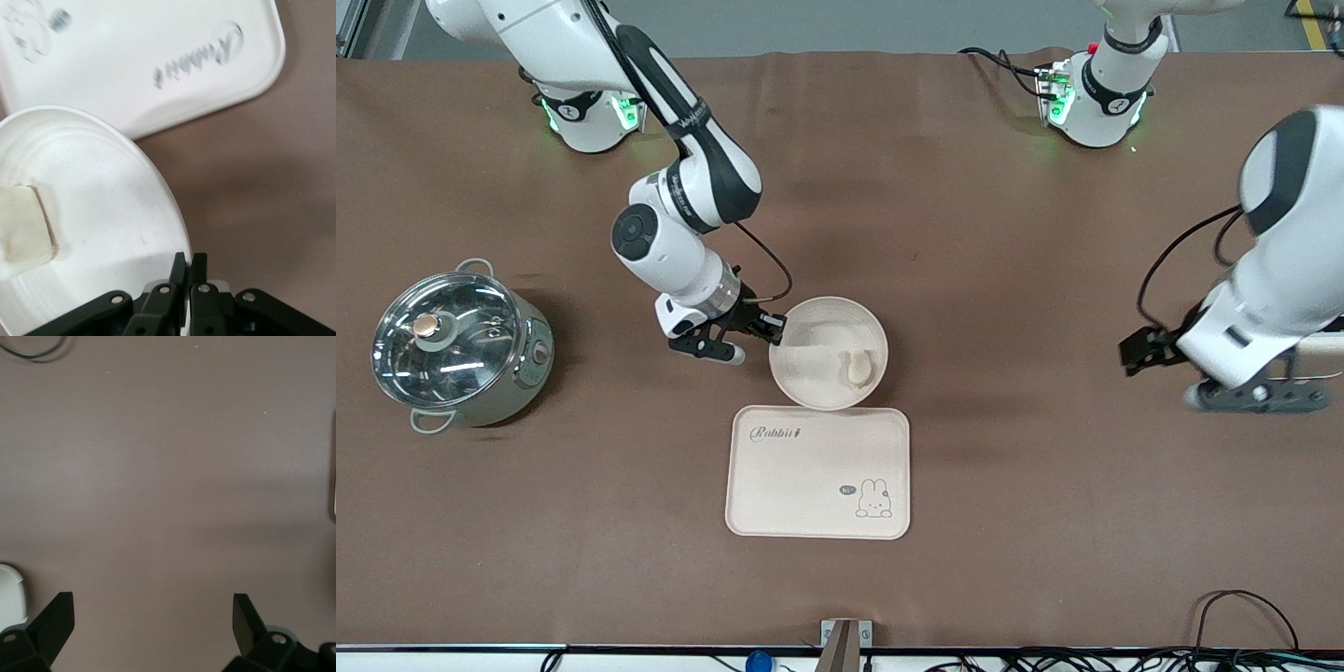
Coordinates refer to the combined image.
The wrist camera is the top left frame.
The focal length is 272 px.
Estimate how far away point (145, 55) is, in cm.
23.8
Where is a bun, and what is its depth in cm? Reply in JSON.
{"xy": [15, 231], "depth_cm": 17.9}
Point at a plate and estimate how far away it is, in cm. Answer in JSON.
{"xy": [103, 203], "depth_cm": 17.8}
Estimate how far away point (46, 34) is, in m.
0.28
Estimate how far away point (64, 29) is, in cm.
26.6
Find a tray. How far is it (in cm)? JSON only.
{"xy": [143, 63], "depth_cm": 24.0}
